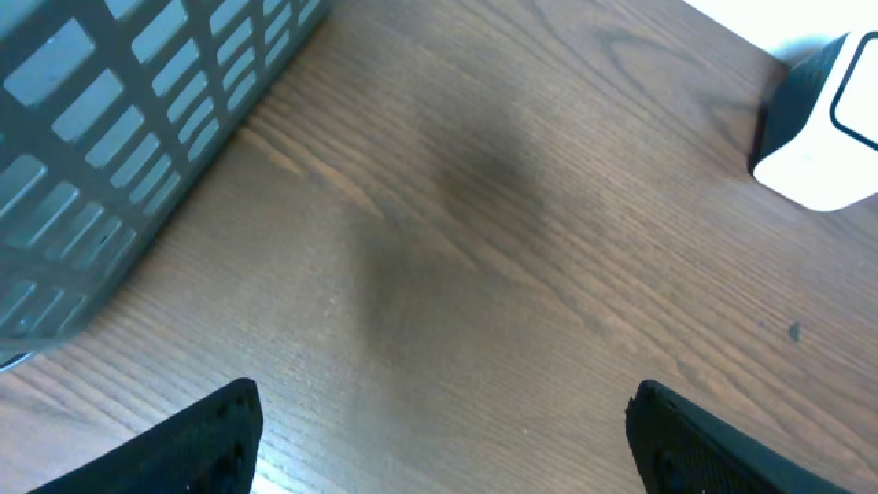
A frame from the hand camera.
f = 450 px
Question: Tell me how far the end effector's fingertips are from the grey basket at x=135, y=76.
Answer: 0.156 m.

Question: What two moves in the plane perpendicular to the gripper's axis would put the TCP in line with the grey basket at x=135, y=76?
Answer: 0.108 m left, 0.058 m up.

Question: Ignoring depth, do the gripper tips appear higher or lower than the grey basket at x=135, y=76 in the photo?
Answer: Lower.

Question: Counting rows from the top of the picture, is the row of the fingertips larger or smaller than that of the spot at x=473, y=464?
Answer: Smaller.

